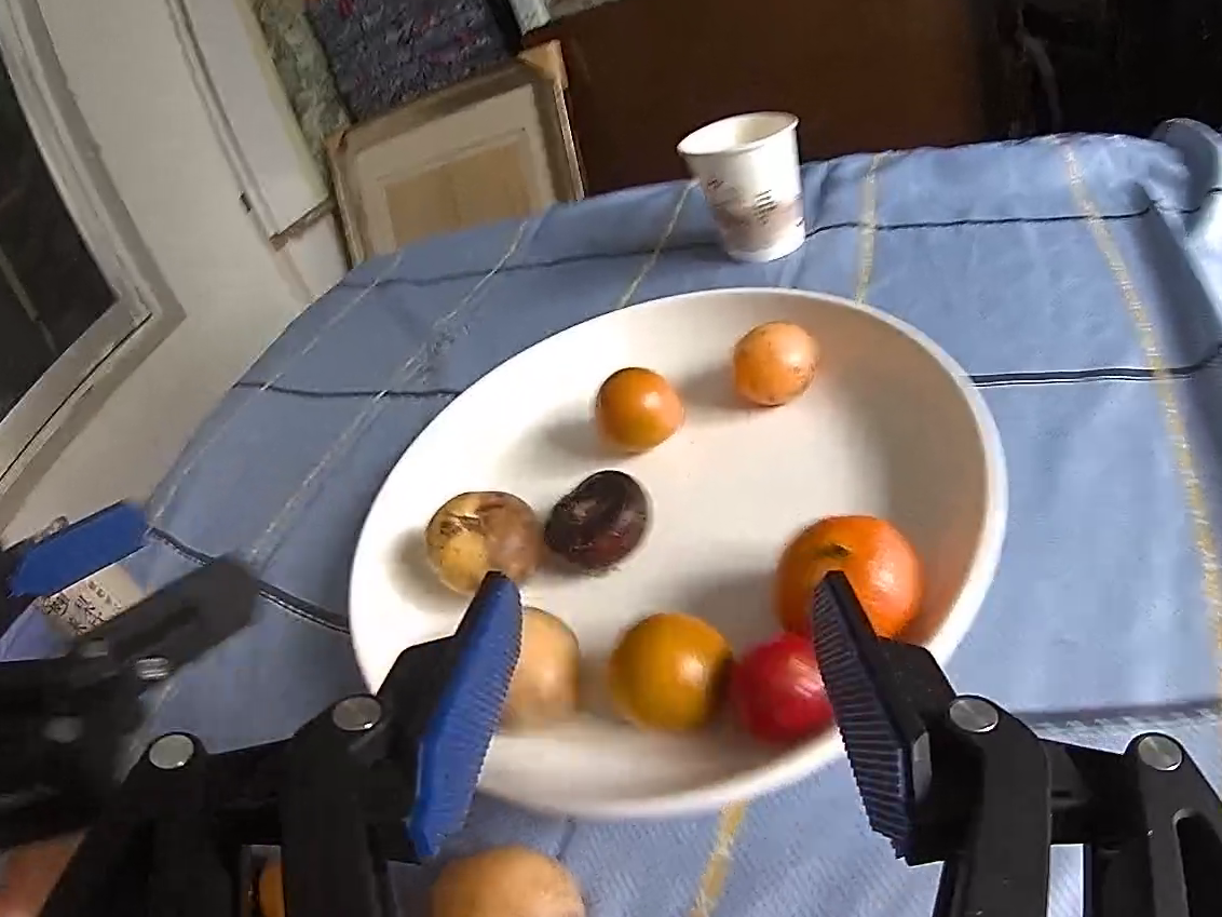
In a mirror-image copy of this photo, is the tan round fruit near column 545, row 663 to the left or right of the paper cup? -> right
If you widened the canvas to add room next to the paper cup on the side away from the tan round fruit near column 545, row 663, which edge would you extend, right or left? -> right
To make 'the paper cup is ___ the camera than the red fruit near column 777, row 686' true, which would you put in the blank, farther from or closer to? -> farther from
Reading the photo row by row from the top, which of the paper cup or the red fruit near column 777, row 686 would you reach first? -> the paper cup
Suppose someone stood far beyond both objects, looking straight back toward the camera. Which would be farther from them, the tan round fruit near column 545, row 663 or the paper cup? -> the tan round fruit
Which has less clearance from the photo's top edge, the paper cup or the red fruit near column 777, row 686? -> the paper cup
